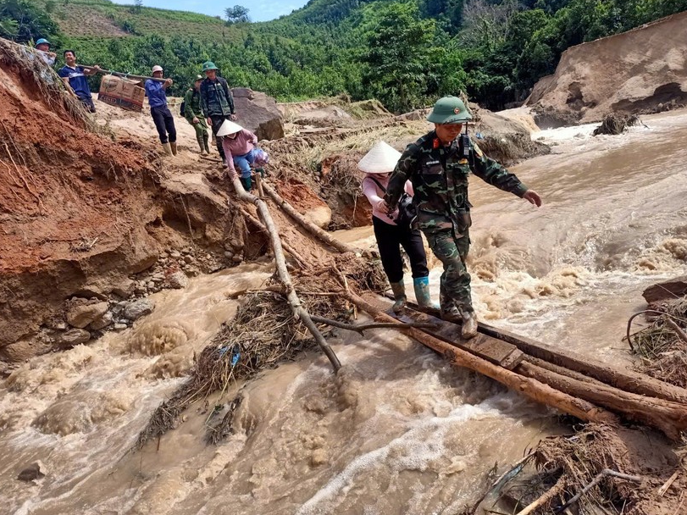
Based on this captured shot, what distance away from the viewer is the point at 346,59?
33924 mm

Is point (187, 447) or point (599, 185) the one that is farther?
point (599, 185)

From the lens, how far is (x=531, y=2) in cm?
3889

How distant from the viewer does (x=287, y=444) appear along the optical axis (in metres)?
3.14

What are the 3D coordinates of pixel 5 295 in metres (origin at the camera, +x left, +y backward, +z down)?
(3.96, -5.47, 0.44)

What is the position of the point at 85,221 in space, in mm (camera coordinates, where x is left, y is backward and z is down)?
(3410, -6147, -476)

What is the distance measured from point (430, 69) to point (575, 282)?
61.6 feet

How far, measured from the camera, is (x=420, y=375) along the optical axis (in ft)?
11.0

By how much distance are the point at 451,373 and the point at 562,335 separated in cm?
105

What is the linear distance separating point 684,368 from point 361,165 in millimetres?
2460

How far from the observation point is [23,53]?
20.6 feet

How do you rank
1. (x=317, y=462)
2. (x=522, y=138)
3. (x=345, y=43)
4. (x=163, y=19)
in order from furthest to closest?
1. (x=163, y=19)
2. (x=345, y=43)
3. (x=522, y=138)
4. (x=317, y=462)

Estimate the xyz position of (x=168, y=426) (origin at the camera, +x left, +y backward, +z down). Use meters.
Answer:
(1.41, -3.78, 1.37)

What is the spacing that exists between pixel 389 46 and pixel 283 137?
9.92 metres

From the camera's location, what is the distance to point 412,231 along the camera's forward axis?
12.6ft

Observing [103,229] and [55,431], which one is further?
[103,229]

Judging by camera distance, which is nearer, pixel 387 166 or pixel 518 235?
pixel 387 166

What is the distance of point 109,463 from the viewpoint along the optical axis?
3.76 metres

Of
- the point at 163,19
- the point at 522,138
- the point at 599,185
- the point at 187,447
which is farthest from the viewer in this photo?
the point at 163,19

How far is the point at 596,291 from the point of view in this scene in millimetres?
4500

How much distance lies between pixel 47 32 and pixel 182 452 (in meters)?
53.2

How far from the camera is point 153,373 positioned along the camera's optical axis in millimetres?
4988

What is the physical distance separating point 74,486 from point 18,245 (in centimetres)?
332
